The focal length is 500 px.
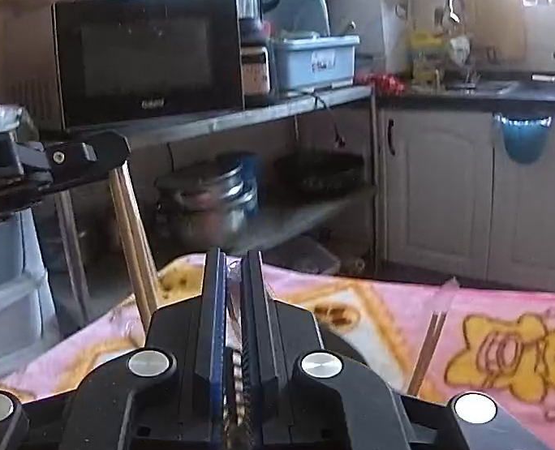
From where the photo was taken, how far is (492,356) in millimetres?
543

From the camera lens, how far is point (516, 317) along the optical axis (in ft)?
2.001

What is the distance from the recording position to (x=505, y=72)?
6.016 ft

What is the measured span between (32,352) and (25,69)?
2.008 ft

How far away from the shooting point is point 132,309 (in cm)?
72.5

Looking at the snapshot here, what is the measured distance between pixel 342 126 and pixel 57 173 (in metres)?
1.670

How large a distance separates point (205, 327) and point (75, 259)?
90.0 centimetres

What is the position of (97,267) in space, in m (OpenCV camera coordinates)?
(-0.448, 0.116, 1.200)

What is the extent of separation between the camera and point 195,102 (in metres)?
1.002

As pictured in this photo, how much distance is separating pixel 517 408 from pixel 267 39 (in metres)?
1.128

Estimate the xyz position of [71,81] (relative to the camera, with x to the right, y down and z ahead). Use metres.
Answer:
(-0.394, -0.268, 0.869)

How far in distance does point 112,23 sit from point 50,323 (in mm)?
650

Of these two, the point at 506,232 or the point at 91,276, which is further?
the point at 506,232

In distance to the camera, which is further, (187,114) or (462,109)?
(462,109)

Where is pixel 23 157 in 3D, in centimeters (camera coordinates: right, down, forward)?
(-10.0, -2.4, 17.7)

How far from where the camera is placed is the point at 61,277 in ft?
3.468

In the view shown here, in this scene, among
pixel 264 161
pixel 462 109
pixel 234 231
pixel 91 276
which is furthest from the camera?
pixel 264 161

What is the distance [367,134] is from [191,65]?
901 mm

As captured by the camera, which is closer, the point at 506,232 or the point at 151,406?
the point at 151,406

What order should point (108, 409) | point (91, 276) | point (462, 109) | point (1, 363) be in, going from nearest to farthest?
point (108, 409)
point (1, 363)
point (91, 276)
point (462, 109)

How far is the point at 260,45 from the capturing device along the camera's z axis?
1.254 metres

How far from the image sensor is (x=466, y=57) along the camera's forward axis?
5.729ft

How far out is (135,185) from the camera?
141.7cm
